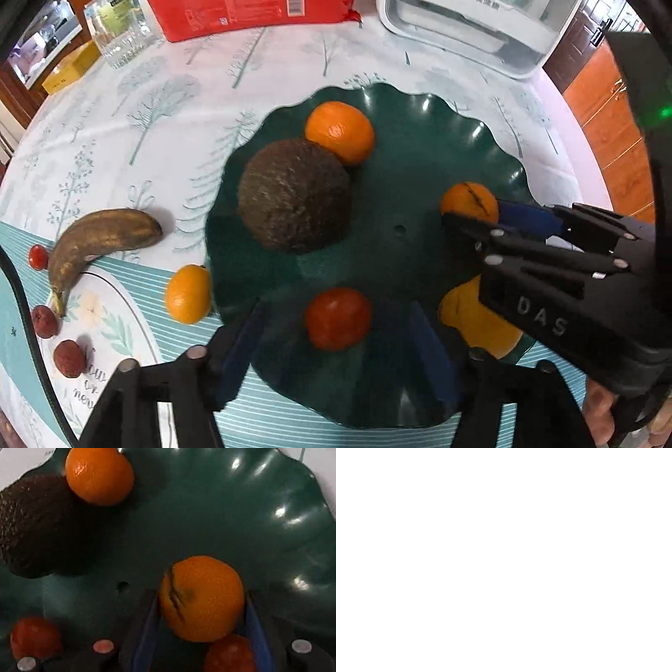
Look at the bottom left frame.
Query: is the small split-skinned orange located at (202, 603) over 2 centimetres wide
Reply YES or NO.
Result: YES
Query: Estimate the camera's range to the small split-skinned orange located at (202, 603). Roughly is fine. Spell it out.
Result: Ten centimetres
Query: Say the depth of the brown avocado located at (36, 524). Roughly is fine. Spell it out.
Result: Twelve centimetres
